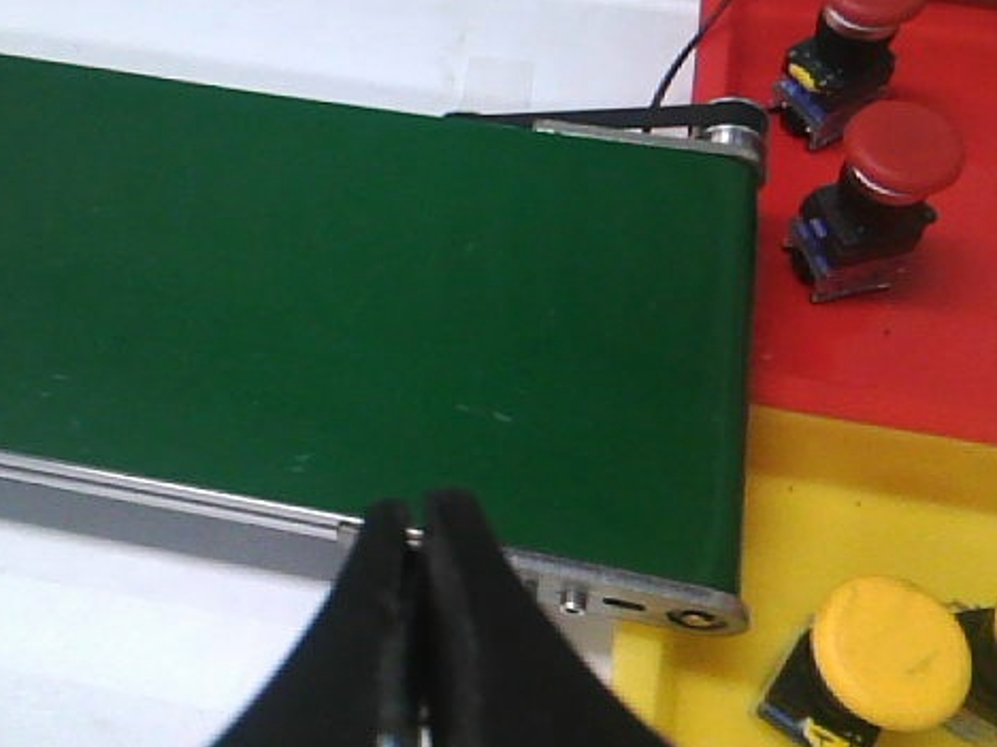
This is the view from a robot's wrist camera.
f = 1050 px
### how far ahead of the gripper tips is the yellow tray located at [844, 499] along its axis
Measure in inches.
The approach-axis offset between the TCP and the yellow tray located at [844, 499] is 8.6 in.

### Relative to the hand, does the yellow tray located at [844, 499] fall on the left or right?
Relative to the gripper, the yellow tray located at [844, 499] is on the right.

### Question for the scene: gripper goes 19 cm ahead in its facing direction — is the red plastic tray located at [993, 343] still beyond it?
Yes

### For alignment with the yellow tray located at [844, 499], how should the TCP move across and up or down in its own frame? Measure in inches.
Aligning the claw with the yellow tray located at [844, 499] in the tool frame takes 5.7 in right and 4.8 in down.

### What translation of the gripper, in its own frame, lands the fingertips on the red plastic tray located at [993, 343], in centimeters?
The hand-frame displacement from the fingertips to the red plastic tray located at [993, 343] is 21.1 cm right, 8.3 cm down and 26.4 cm forward.

